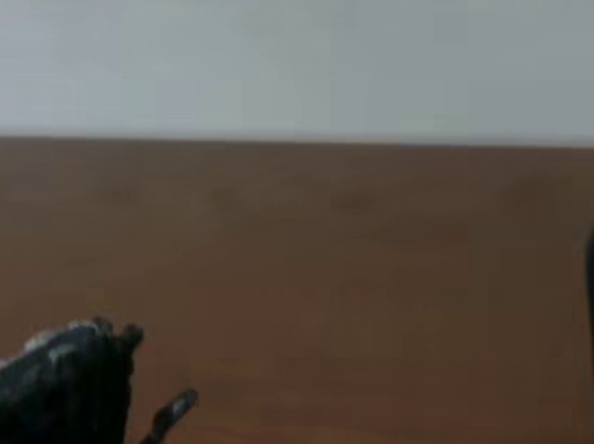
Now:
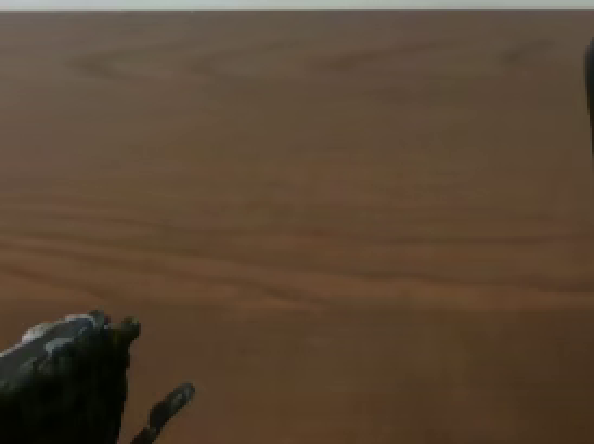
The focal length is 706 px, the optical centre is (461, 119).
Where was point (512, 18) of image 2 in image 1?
[517, 155]
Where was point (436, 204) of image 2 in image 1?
[439, 358]
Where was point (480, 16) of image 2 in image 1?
[486, 152]
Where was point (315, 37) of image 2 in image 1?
[324, 172]
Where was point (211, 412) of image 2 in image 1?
out of view
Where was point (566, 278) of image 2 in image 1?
out of view
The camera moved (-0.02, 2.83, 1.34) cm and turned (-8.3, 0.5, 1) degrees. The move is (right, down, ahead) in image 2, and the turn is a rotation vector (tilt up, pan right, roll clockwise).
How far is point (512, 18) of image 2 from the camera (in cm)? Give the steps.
Same point in image 1: (517, 155)
Lens distortion: small
Without the rotation = (517, 155) rotated by (8.3, -0.5, -1) degrees = (511, 52)
Shift in y = 52 - 18 = 34 px
Pixels from centre = 52 - 119 = -67 px
Depth = (focal length × move down - pixels from centre × move ahead) / shift = (706 × 2.83 - (-67) × 1.34) / 34 = (1997.98 - (-89.78)) / 34 = 2087.76 / 34 = 61.4 cm
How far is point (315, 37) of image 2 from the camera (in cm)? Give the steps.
Same point in image 1: (324, 172)
Lens distortion: small
Without the rotation = (324, 172) rotated by (8.3, -0.5, -1) degrees = (318, 72)
Shift in y = 72 - 37 = 35 px
Pixels from centre = 72 - 119 = -47 px
Depth = (focal length × move down - pixels from centre × move ahead) / shift = (706 × 2.83 - (-47) × 1.34) / 35 = (1997.98 - (-62.98)) / 35 = 2060.96 / 35 = 58.9 cm
